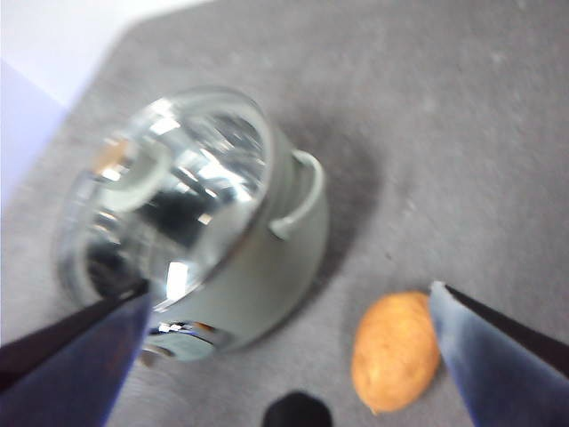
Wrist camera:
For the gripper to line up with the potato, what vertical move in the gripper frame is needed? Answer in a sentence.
Measured in the wrist cam image, the potato's vertical distance from the end effector's aim line is 12.0 centimetres down.
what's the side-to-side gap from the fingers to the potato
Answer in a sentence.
Laterally, the potato lies away from the gripper tips by 7.3 centimetres right.
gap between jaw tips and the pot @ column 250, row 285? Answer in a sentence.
The separation between the fingertips and the pot measures 18.7 centimetres.
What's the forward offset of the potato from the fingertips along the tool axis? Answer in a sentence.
The axial distance from the jaws to the potato is 11.0 centimetres.
